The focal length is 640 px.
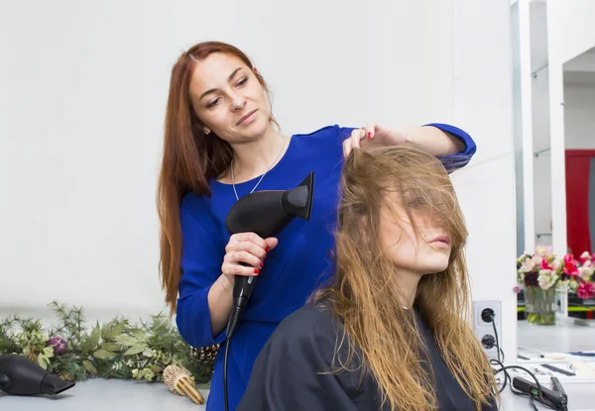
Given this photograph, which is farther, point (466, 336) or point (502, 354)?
point (502, 354)

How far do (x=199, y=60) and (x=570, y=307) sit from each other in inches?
68.4

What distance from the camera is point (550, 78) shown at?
2428 millimetres

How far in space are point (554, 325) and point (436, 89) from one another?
991 mm

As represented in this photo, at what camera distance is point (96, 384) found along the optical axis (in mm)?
2076

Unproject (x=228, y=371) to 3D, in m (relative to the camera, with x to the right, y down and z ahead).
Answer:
(-0.15, 0.36, 1.40)

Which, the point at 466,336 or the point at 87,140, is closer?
the point at 466,336

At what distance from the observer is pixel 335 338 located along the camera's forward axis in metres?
1.05

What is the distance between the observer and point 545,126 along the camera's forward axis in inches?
94.3

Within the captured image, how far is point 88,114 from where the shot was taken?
7.27 feet

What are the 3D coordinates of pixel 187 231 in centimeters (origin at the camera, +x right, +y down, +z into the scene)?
(-25, 6, 145)

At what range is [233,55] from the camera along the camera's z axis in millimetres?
1437

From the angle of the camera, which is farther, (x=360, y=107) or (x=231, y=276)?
(x=360, y=107)

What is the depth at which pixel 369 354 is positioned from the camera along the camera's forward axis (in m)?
1.04

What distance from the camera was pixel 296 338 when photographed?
1.03m

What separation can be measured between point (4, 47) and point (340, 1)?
1.18 metres

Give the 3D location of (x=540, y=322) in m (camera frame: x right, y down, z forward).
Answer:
(0.89, 0.43, 2.34)

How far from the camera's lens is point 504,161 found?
85.3 inches

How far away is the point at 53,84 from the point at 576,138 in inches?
77.0

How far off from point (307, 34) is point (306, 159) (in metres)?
0.94

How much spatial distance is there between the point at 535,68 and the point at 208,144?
4.70 ft
